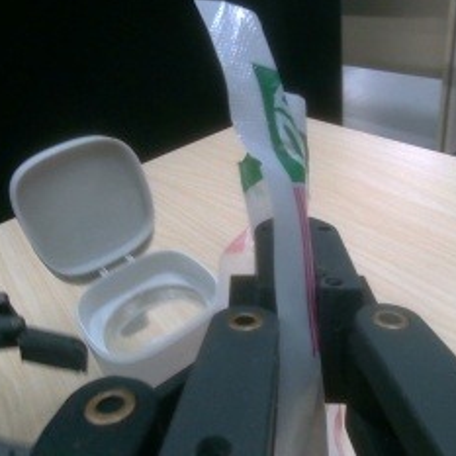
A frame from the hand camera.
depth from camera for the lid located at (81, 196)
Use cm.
23.8
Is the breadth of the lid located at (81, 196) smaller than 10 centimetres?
yes
